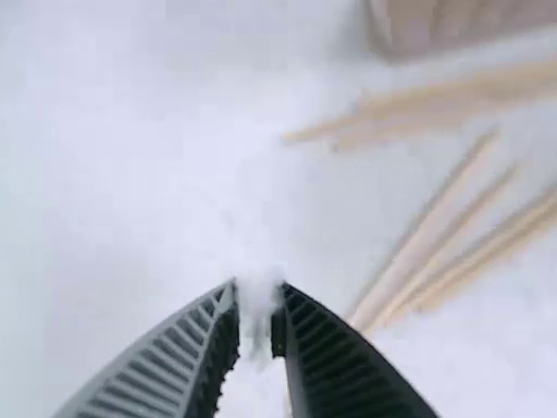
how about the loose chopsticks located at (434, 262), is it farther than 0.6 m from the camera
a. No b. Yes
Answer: a.
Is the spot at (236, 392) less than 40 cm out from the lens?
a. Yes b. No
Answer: a.
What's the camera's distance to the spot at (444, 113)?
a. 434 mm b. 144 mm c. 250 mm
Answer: c.
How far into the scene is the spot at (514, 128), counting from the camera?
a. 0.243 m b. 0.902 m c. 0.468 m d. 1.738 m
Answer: a.
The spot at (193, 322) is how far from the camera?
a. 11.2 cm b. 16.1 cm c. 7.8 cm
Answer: a.
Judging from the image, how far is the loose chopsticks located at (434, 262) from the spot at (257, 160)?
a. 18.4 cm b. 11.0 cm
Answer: b.
